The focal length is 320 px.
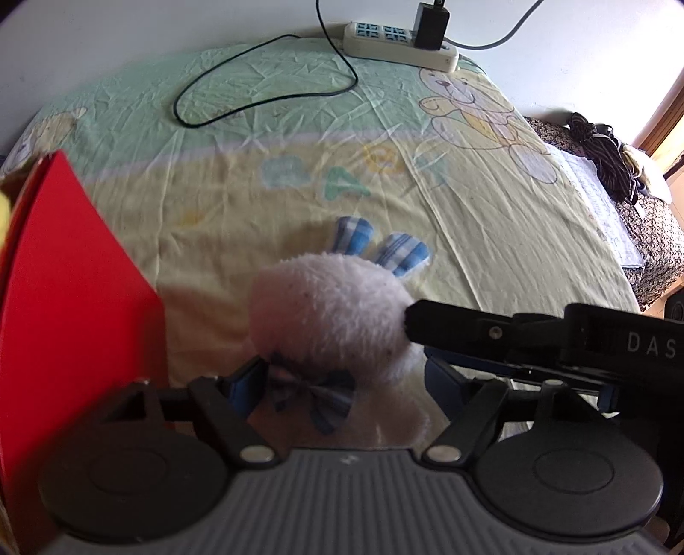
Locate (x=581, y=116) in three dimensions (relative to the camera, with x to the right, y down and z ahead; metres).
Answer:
(0.592, -0.434, 0.578)

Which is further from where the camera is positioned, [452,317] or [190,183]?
[190,183]

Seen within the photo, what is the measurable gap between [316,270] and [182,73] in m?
0.390

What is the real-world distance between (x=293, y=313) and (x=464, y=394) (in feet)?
0.233

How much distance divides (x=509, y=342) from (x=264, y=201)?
188 millimetres

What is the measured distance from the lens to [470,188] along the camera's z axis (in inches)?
10.30

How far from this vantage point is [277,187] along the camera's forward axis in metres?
0.230

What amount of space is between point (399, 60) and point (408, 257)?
0.344m

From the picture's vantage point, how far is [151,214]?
0.671 ft

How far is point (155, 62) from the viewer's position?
0.324 metres

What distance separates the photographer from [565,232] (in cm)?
26.0

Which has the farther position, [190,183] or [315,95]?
[315,95]

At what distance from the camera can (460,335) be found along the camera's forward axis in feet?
0.369

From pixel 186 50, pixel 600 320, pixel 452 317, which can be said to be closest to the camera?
pixel 600 320

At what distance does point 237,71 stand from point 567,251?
1.392 ft

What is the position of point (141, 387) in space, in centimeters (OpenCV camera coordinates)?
(-6.7, 3.3, 8.1)

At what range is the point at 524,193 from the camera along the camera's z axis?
273 millimetres

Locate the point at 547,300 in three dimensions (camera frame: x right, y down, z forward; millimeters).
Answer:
(155, 14, 219)

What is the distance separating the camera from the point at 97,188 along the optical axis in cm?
21.0

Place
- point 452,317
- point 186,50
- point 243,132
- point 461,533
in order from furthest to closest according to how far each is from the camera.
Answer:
point 186,50 → point 243,132 → point 452,317 → point 461,533

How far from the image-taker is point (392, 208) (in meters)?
0.235

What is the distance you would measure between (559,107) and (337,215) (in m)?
0.763

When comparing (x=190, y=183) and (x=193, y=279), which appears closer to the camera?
(x=193, y=279)
